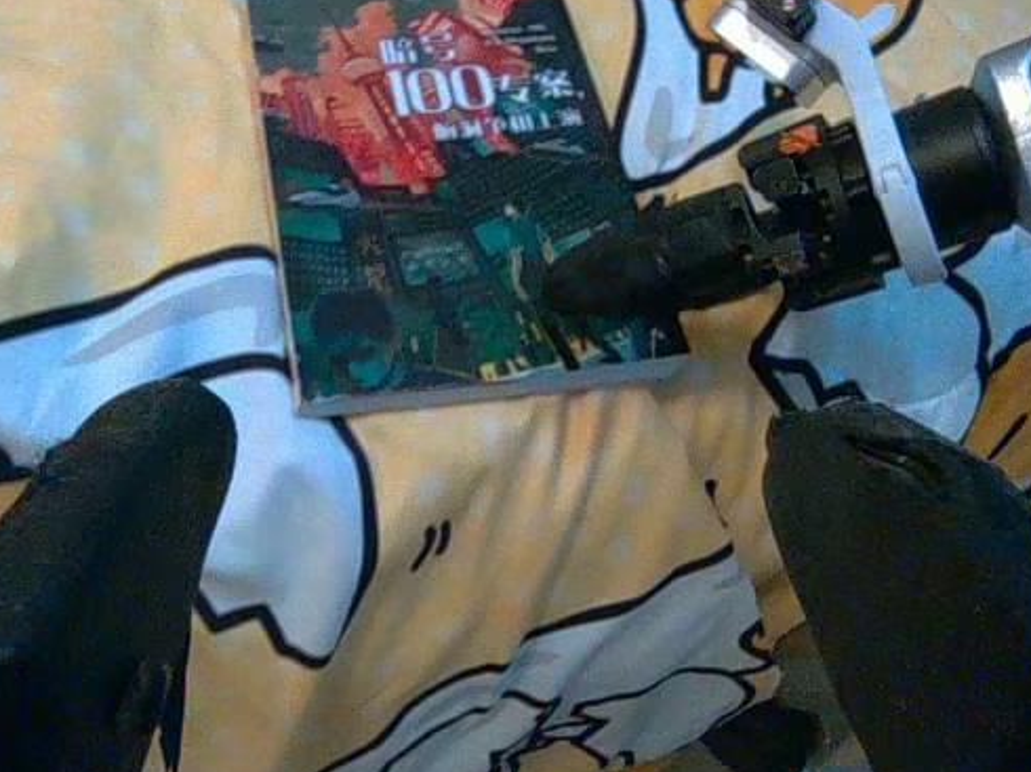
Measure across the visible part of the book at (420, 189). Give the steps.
Actual size ≈ 13.7 cm
Opposite edges: (274, 207), (617, 165)
Apparent size = √((617 - 274)² + (207 - 165)²) = 346 px
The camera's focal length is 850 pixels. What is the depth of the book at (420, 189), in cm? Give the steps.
Distance from the camera = focal length · actual size / apparent size = 850 · 13.7 / 346 = 33.7 cm
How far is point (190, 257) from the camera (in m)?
0.305
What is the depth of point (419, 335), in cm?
30.1
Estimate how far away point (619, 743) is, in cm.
42.5
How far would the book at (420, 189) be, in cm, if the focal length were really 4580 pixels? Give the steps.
Distance from the camera = focal length · actual size / apparent size = 4580 · 13.7 / 346 = 181.3 cm
